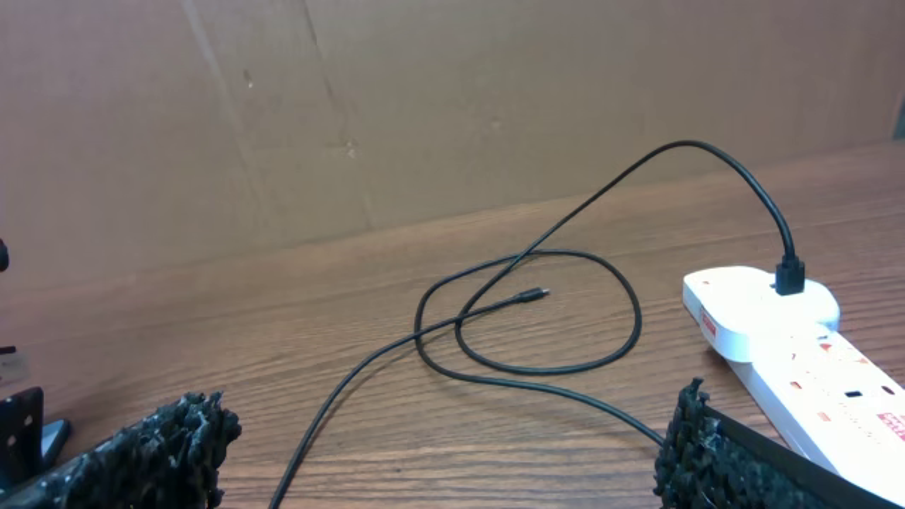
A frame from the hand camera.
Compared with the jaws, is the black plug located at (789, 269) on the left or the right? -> right
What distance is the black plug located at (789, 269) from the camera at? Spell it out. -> twenty-seven centimetres
